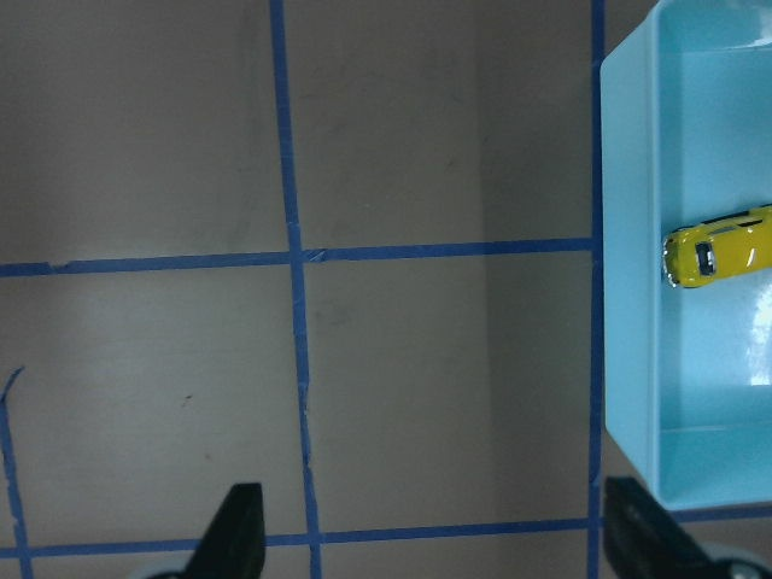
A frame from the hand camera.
estimated depth of the yellow beetle car - 41.1cm
left-right and up-down from the gripper axis to the yellow beetle car - Right: 23.8cm / up: 6.6cm
